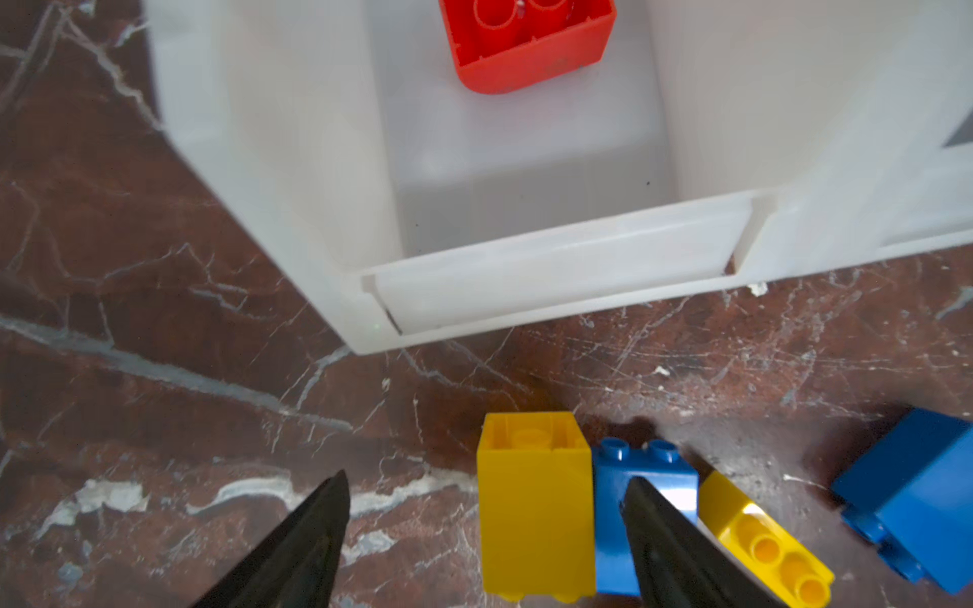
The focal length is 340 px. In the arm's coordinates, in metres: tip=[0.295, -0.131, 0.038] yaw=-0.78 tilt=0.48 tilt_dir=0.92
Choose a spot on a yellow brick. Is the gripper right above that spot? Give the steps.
Yellow brick: at (534, 504)
Spot straight below the gripper: (484, 492)
Offset right in the image ≈ 0.013 m
Offset up in the image ≈ -0.002 m
Image right, in the arm's axes = (cos(yaw), sin(yaw)) = (cos(-0.78), sin(-0.78)) = (0.711, -0.703)
Image up, in the arm's axes = (-sin(yaw), cos(yaw)) = (0.703, 0.711)
Move = offset right · image right + offset up · image up = 0.013 · (0.711, -0.703) + (-0.002) · (0.703, 0.711) = (0.008, -0.011) m
New position = tip + move = (0.295, -0.131) + (0.008, -0.011) = (0.303, -0.142) m
Distance to move = √(0.008² + (-0.011)²) = 0.014 m
Lined up (within 0.02 m)? 0.014 < 0.02, so yes
